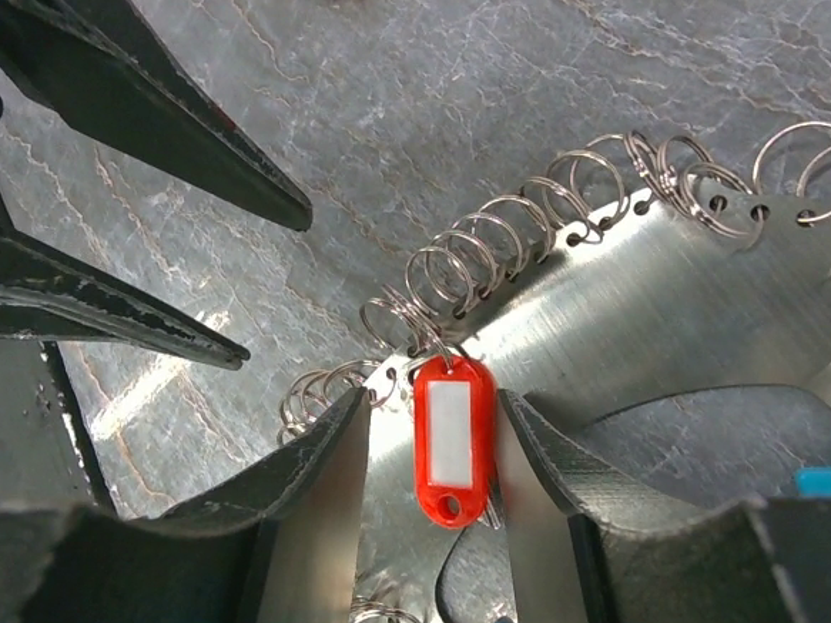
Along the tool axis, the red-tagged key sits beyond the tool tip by 5 millimetres.
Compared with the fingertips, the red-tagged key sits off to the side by 6 millimetres right.
